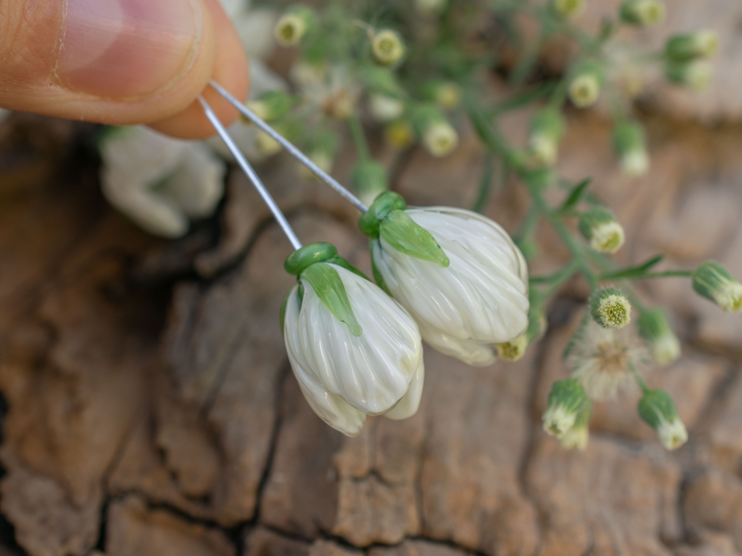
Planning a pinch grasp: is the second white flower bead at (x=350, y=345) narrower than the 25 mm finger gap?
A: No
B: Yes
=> B: Yes
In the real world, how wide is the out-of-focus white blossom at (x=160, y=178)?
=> 13 mm
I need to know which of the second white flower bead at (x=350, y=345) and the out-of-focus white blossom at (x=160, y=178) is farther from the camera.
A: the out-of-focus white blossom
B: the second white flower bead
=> A: the out-of-focus white blossom
